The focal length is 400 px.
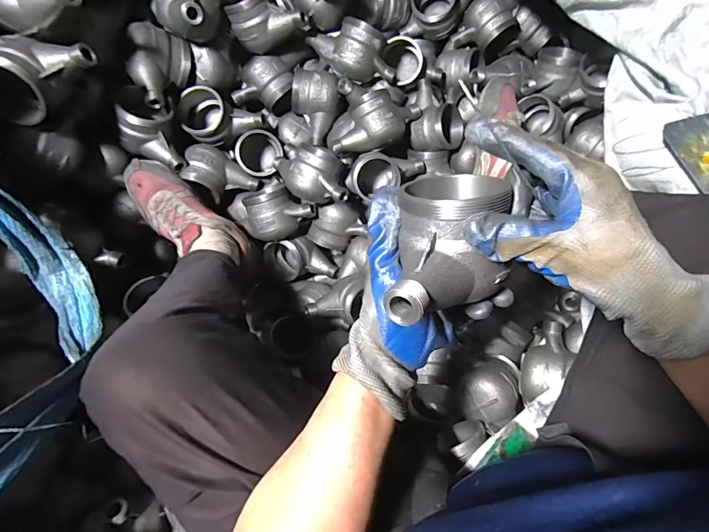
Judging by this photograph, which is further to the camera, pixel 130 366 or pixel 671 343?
pixel 130 366

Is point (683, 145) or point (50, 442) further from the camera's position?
point (50, 442)

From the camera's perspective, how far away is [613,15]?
0.494m

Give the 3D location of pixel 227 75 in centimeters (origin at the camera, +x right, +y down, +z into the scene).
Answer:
(-20.5, -31.3, 68.3)

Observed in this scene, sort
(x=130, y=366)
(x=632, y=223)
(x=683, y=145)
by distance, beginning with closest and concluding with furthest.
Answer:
(x=632, y=223), (x=130, y=366), (x=683, y=145)

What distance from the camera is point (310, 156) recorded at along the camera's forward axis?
637mm

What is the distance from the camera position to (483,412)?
1.673ft

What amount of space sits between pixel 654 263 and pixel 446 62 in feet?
2.134

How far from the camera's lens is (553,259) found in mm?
228

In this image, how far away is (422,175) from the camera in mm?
713

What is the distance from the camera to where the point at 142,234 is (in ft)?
2.333

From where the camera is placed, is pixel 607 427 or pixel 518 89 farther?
pixel 518 89

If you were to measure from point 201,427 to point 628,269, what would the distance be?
296mm

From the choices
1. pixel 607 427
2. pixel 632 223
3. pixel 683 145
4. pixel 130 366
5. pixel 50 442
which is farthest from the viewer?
pixel 50 442

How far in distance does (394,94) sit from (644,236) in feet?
1.916

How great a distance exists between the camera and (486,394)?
19.88 inches

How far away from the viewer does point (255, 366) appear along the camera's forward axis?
341mm

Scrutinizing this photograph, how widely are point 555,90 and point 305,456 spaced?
724 mm

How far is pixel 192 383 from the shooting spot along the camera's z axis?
1.004 feet

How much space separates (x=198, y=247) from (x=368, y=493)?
426 mm

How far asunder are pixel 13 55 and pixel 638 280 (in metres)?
0.646

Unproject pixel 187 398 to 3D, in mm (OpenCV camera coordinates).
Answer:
(-118, 95, 300)

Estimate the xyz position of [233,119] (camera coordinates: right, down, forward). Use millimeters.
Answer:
(-196, -241, 683)
